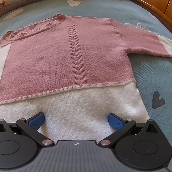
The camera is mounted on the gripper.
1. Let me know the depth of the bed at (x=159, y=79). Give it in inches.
The camera is 7.0 in from the bed at (x=159, y=79).
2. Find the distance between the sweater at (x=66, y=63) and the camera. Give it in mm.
It's about 175 mm away.
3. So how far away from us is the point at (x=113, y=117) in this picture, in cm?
The point at (x=113, y=117) sits about 11.7 cm away.
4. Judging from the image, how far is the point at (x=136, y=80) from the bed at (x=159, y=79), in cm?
Just about 7.4 cm.
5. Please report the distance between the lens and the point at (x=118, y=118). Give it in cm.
Somewhere near 10.6 cm.
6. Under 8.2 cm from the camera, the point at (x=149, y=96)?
nope
